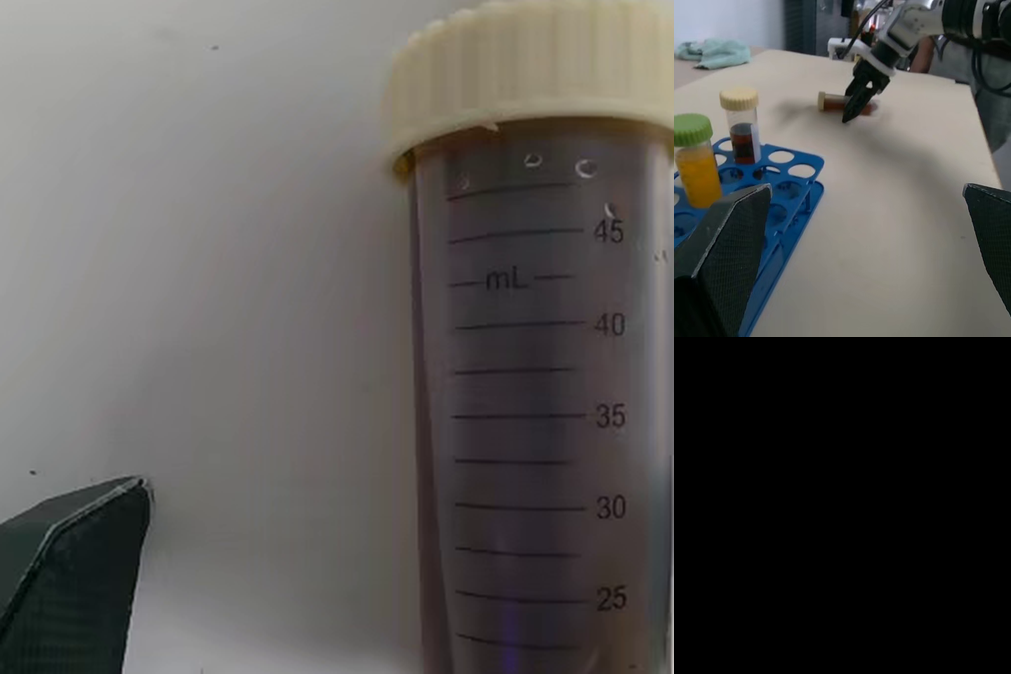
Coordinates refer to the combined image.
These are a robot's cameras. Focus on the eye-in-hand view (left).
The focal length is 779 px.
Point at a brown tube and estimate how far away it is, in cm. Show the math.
Location: (548, 544)
Edge pixels: (416, 444), (669, 444)
Apparent size = 669 − 416 = 253 px
True size ≈ 2.7 cm
Depth = focal length × true size ÷ apparent size = 779 × 2.7 ÷ 253 = 8.3 cm
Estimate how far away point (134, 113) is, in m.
0.101
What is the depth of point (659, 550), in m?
0.084
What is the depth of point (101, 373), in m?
0.102
